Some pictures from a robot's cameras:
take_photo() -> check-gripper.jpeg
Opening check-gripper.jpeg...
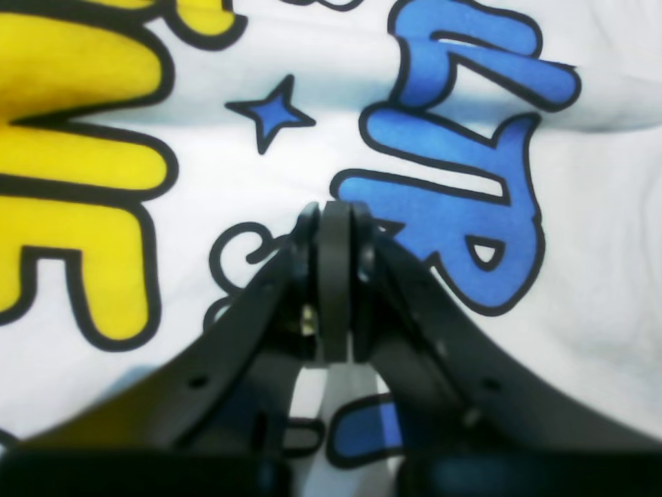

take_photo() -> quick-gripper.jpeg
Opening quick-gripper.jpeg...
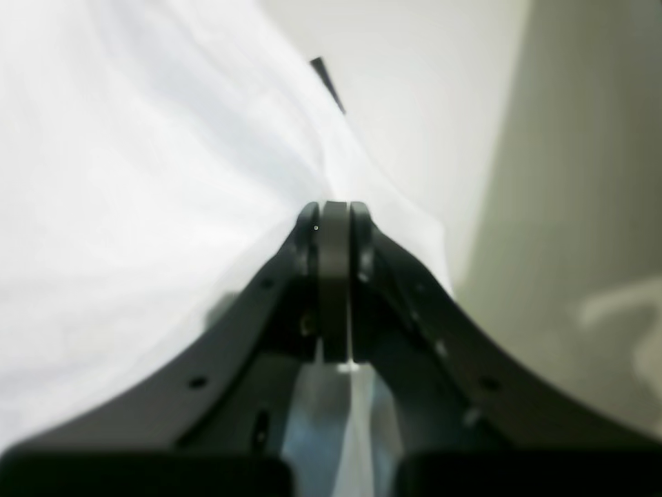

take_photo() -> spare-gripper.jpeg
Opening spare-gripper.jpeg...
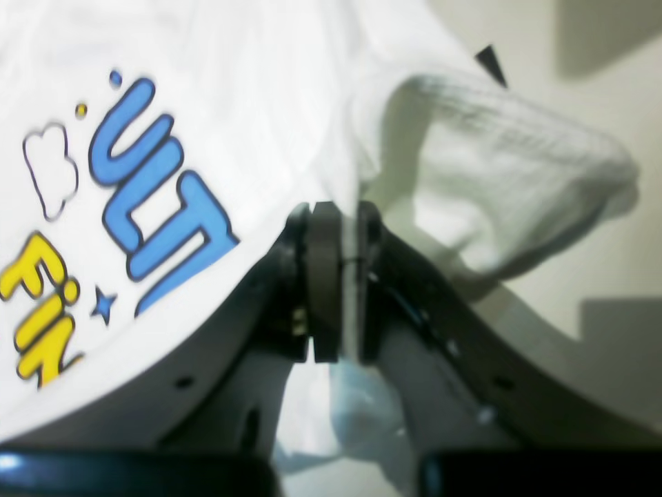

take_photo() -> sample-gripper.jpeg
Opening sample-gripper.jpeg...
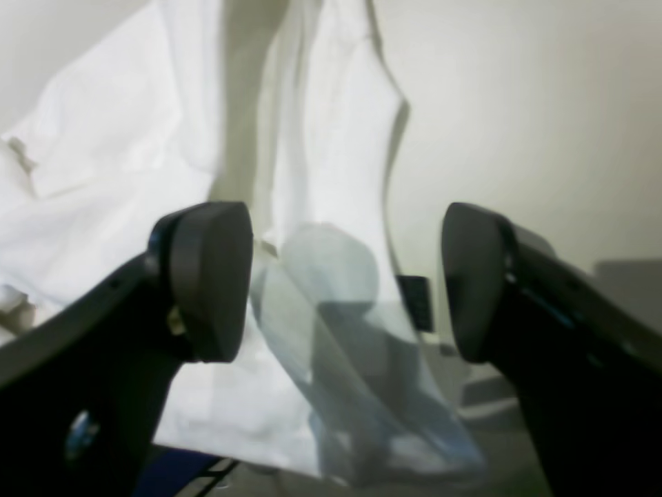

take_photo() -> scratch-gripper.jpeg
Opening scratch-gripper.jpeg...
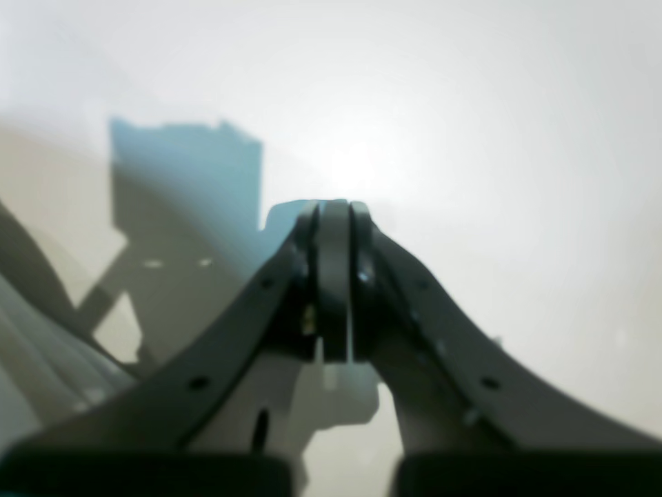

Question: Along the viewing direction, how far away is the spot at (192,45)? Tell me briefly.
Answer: Approximately 101 millimeters.

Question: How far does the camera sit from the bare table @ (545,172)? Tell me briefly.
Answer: It's 120 millimeters away.

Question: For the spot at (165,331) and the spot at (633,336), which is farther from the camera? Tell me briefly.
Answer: The spot at (633,336) is more distant.

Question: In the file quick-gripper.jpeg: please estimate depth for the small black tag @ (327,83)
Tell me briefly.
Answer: Roughly 113 millimeters.

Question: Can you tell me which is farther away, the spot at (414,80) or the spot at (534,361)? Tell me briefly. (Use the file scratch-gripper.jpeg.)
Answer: the spot at (534,361)

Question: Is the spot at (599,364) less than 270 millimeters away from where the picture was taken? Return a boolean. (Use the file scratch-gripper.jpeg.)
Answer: true

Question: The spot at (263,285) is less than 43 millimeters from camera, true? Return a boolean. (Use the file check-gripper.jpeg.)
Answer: false

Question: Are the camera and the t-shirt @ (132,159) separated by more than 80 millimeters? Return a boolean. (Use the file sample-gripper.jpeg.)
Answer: true

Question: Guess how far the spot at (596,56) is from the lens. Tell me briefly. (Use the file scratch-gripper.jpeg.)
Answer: That's 114 millimeters.

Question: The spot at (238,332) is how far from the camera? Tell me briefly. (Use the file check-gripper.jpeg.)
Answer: 76 millimeters, roughly.

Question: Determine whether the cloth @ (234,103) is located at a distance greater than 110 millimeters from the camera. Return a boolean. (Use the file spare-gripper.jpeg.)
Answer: true

